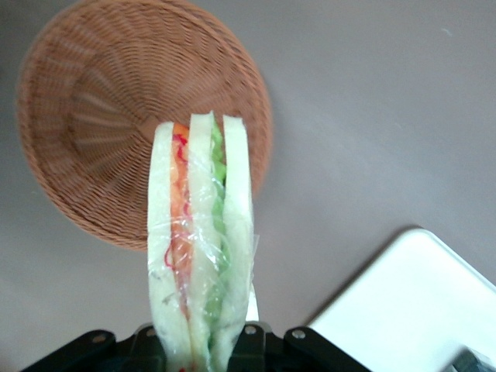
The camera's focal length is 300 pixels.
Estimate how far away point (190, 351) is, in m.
0.104
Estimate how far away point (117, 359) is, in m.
0.097
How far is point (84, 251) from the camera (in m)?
0.444
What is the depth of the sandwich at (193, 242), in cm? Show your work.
Real size ≈ 4.0 cm
Edges: (148, 243), (253, 241)
Size in pixels = sqrt((253 - 148)^2 + (243 - 241)^2) = 105 px
Distance = focal length * real size / size in pixels = 300 * 4.0 / 105 = 11.4 cm
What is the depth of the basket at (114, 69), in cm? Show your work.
Real size ≈ 28.6 cm
Edges: (31, 167), (249, 56)
Size in pixels = sqrt((249 - 31)^2 + (167 - 56)^2) = 245 px
Distance = focal length * real size / size in pixels = 300 * 28.6 / 245 = 35.0 cm
